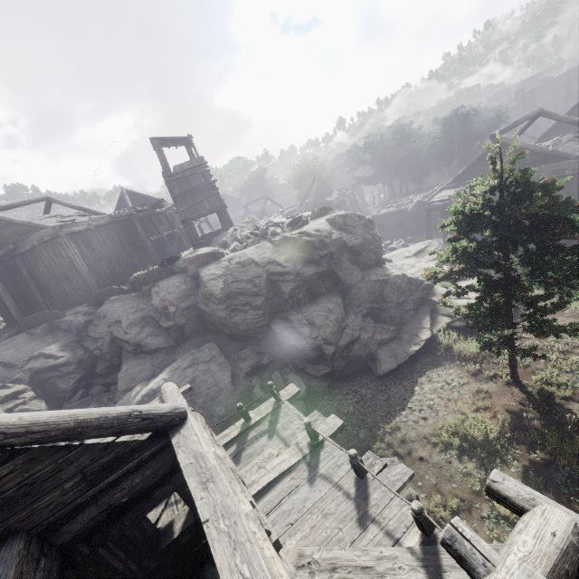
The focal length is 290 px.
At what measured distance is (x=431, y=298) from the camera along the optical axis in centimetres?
1513

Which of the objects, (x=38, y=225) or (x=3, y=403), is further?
(x=38, y=225)

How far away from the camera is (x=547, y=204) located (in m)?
7.85

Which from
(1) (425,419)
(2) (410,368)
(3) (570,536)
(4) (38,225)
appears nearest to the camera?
(3) (570,536)

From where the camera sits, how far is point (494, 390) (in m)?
10.5

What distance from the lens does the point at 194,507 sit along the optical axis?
5523 mm

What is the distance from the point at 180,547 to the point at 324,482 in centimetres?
308

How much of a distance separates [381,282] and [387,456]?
27.0ft

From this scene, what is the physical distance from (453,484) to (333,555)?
4.92m

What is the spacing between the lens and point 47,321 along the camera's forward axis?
63.2 ft

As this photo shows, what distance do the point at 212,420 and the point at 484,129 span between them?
4380 centimetres

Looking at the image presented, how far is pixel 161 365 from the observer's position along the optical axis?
16.0 m

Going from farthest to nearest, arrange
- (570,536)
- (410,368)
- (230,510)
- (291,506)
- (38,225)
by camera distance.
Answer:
(38,225) > (410,368) > (291,506) > (230,510) > (570,536)

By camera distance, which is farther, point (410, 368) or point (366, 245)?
point (366, 245)

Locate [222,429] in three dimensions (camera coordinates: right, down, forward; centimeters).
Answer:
(-285, 591, 1225)

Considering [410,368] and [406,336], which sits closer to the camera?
[410,368]

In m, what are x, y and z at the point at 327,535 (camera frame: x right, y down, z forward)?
(0.70, 4.57, 5.39)

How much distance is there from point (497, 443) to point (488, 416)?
4.40 feet

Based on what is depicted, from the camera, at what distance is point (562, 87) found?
58.0 metres

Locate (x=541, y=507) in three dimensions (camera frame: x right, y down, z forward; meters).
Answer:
(2.30, 1.99, 2.64)

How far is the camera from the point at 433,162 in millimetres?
40312

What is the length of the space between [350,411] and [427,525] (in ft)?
22.1

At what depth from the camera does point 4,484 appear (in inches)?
153
